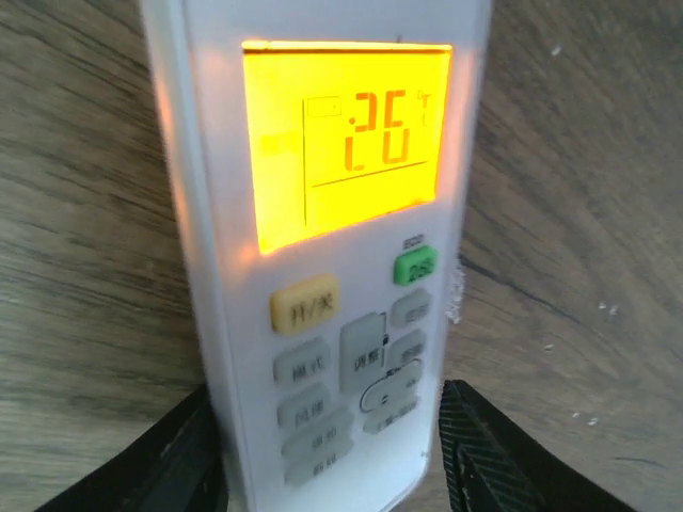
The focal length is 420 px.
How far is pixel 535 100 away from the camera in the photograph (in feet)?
0.33

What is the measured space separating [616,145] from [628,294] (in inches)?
2.59

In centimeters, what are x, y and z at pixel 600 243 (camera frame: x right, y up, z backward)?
(8.5, 0.4, -13.4)

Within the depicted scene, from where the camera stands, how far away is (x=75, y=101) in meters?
0.06

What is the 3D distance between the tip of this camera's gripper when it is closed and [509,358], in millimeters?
72

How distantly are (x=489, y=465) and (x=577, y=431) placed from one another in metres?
0.16

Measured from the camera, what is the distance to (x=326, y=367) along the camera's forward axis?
0.07m

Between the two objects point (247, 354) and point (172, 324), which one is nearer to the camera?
point (247, 354)

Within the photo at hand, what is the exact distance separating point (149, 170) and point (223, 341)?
0.03m

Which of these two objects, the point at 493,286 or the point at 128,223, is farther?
the point at 493,286

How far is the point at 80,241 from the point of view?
7.2 centimetres

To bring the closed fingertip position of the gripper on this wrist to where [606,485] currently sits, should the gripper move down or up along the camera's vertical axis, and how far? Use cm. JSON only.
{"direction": "down", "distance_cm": 9.4}

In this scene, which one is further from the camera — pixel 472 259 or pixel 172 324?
pixel 472 259

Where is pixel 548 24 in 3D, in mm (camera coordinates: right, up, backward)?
(47, 52, -92)

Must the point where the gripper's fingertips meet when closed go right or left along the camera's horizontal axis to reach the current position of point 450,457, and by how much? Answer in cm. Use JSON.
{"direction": "right", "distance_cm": 2.1}

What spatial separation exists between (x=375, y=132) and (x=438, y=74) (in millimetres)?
15

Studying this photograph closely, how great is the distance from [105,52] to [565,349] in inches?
6.41

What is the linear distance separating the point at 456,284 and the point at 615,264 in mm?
69

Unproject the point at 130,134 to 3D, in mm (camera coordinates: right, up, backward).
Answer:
(-35, 20, -69)

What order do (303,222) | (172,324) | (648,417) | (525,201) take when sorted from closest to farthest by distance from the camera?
1. (303,222)
2. (172,324)
3. (525,201)
4. (648,417)

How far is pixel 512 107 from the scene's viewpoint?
9.8cm

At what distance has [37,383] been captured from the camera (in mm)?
79

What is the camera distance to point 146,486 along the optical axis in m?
0.06

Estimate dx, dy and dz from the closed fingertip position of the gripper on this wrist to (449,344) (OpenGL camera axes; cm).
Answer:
(3.1, 0.8, -2.9)

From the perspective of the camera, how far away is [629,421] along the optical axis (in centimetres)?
20.6

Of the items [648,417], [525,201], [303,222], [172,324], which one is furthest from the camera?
[648,417]

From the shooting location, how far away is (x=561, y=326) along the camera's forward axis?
0.476 feet
